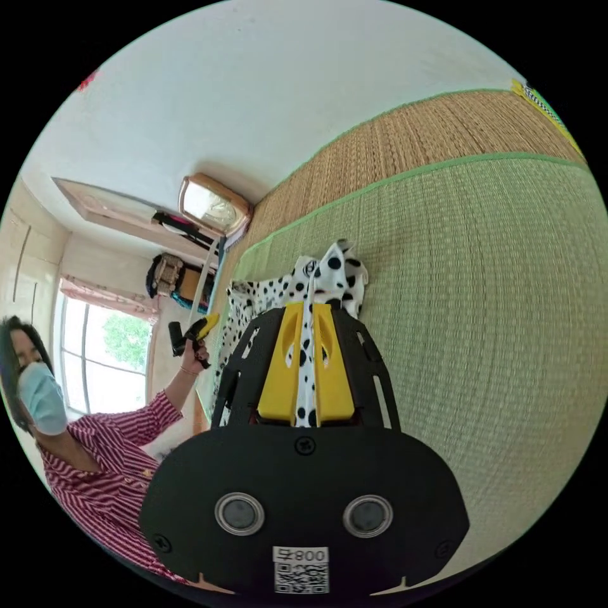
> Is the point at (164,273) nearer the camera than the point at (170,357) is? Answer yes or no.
Yes
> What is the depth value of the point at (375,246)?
9.0 inches
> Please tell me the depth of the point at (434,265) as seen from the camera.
6.5 inches
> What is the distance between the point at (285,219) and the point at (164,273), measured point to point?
82.9 inches
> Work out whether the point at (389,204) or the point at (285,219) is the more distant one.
The point at (285,219)
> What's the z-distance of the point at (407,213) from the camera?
7.8 inches
